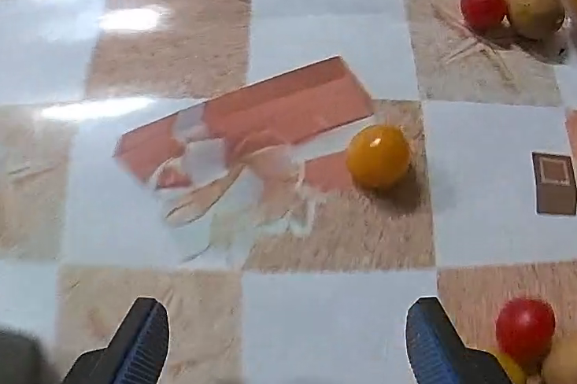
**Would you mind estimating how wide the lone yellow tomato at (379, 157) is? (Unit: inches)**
1 in

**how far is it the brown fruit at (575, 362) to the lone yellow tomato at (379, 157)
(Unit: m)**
0.10 m

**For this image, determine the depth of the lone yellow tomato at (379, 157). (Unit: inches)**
6 in

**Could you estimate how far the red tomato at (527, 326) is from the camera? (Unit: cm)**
14 cm

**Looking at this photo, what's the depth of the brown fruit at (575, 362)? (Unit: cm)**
13 cm

